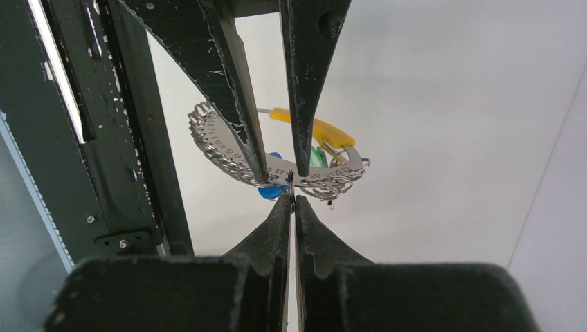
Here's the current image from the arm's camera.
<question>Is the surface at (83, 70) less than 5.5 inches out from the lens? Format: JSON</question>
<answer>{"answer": false}</answer>
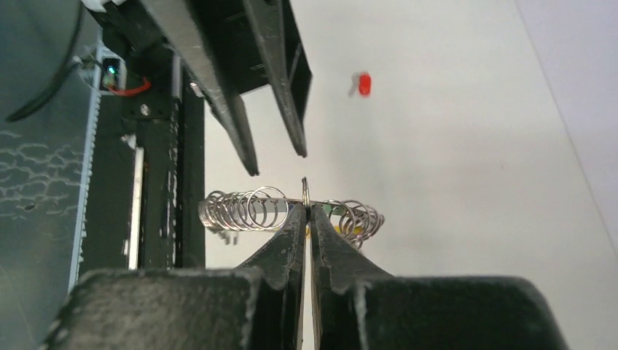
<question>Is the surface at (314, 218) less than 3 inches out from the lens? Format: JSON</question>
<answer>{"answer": false}</answer>
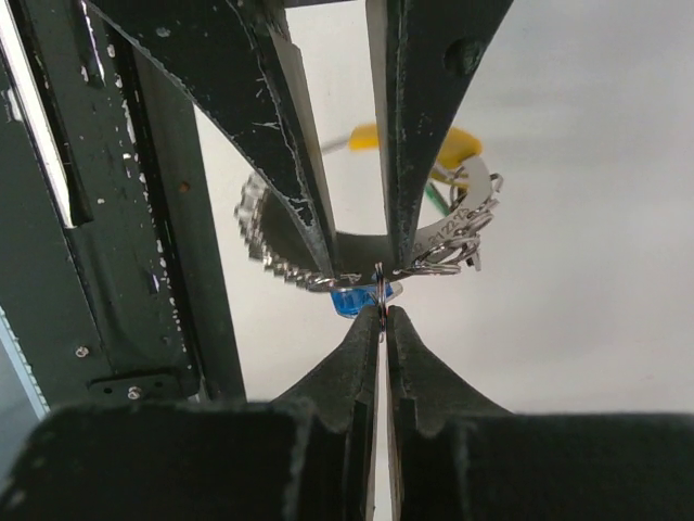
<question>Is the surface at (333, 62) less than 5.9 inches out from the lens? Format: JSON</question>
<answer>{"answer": false}</answer>
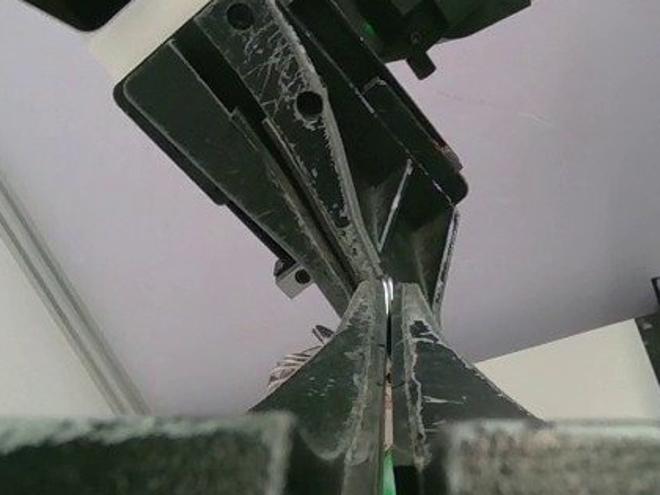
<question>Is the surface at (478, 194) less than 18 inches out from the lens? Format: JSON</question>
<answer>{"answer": false}</answer>
